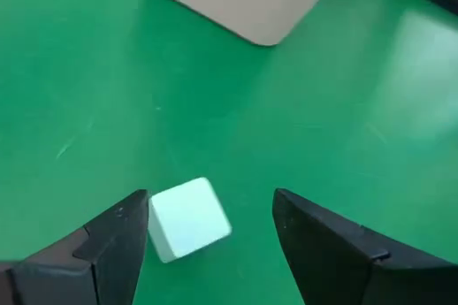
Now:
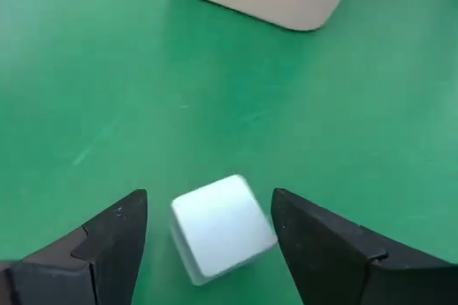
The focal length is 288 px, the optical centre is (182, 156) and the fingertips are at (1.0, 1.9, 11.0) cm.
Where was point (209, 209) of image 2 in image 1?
[181, 206]
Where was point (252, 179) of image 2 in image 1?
[212, 178]
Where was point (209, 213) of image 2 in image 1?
[182, 209]
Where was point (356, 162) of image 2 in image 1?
[295, 166]
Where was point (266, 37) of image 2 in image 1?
[232, 48]
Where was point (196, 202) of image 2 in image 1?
[171, 200]
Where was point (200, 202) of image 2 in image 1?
[174, 200]
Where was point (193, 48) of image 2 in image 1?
[164, 51]
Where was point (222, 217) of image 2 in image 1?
[191, 213]
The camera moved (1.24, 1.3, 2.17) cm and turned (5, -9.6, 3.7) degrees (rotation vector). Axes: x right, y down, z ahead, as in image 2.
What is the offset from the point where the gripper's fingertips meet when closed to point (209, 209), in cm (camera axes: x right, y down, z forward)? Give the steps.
Match in image 1: (181, 206)
Lens distortion: small
Without the rotation = (181, 206) rotated by (-5, 9.6, -3.7) degrees = (234, 232)
Parallax in x = 234 - 209 = 25 px
Pixels from centre = 234 - 182 = 52 px
Depth = (focal length * move right - pixels from centre * move ahead) / parallax = (288 * 1.24 - 52 * 2.17) / 25 = (357.12 - 112.84) / 25 = 244.28 / 25 = 9.8 cm
Right of the camera = (x - centre x) * depth / focal length = (209 - 182) * 9.8 / 288 = 0.9 cm
Down from the camera = (y - centre y) * depth / focal length = (209 - 156) * 9.8 / 288 = 1.8 cm
Offset = (right, down, depth) - fingertips = (0.9, 1.8, 9.8) - (1.0, 1.9, 11.0) = (-0.1, -0.1, -1.2) cm
If I closed now, would that point be between the fingertips? yes
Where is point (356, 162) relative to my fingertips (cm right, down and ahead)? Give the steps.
Match in image 1: (295, 166)
Lens distortion: small
Without the rotation = (295, 166) rotated by (-5, 9.6, -3.7) degrees = (357, 184)
Parallax in y = 184 - 162 = 22 px
Pixels from centre = 184 - 156 = 28 px
Depth = (focal length * move down - pixels from centre * move ahead) / parallax = (288 * 1.3 - 28 * 2.17) / 22 = (374.4 - 60.76) / 22 = 313.64 / 22 = 14.3 cm
Right of the camera = (x - centre x) * depth / focal length = (356 - 182) * 14.3 / 288 = 8.6 cm
Down from the camera = (y - centre y) * depth / focal length = (162 - 156) * 14.3 / 288 = 0.3 cm
Offset = (right, down, depth) - fingertips = (8.6, 0.3, 14.3) - (1.0, 1.9, 11.0) = (7.6, -1.6, 3.3) cm
If I closed now, would that point be between the fingertips? no
